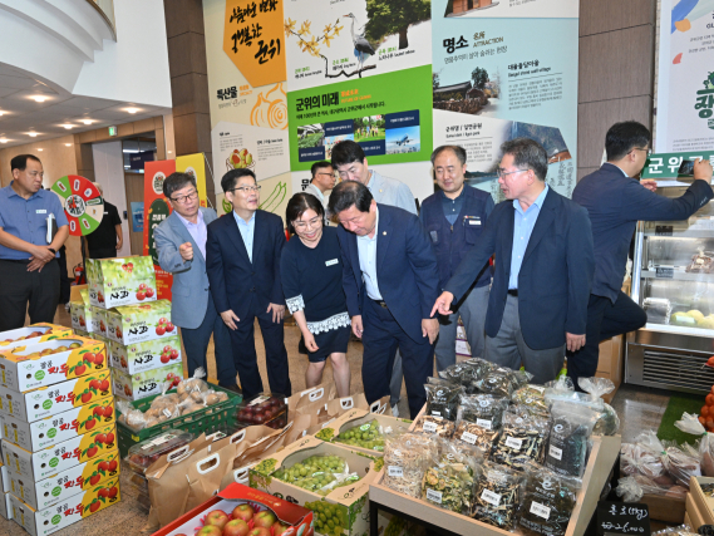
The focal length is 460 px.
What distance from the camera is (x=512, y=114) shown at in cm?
426

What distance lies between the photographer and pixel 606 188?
270cm

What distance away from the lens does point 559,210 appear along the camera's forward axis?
7.04 feet

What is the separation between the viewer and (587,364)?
2.95 meters

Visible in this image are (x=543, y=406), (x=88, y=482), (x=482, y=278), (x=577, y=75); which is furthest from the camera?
(x=577, y=75)

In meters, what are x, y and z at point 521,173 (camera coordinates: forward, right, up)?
(2.13, 0.76, 0.44)

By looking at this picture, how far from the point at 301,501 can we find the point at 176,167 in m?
5.99

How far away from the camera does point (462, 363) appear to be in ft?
6.46

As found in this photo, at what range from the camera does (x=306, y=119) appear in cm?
574

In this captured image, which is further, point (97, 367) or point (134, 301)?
point (134, 301)

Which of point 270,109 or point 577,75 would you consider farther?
point 270,109

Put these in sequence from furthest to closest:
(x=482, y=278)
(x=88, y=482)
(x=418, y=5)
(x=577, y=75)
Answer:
(x=418, y=5), (x=577, y=75), (x=482, y=278), (x=88, y=482)

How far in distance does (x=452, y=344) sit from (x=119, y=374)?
92.4 inches

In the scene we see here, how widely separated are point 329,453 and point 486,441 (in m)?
0.77

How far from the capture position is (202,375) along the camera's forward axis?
3.10 metres

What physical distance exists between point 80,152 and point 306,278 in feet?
26.7

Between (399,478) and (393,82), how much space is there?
14.4ft

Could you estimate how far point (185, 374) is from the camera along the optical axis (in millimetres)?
4385

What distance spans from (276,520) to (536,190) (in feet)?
5.83

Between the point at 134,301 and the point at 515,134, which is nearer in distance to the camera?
the point at 134,301

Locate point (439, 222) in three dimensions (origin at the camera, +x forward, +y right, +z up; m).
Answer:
(3.01, 0.54, 0.30)

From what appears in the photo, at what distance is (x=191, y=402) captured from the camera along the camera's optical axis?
272 cm

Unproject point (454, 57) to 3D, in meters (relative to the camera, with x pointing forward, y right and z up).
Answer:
(4.55, 0.97, 2.09)
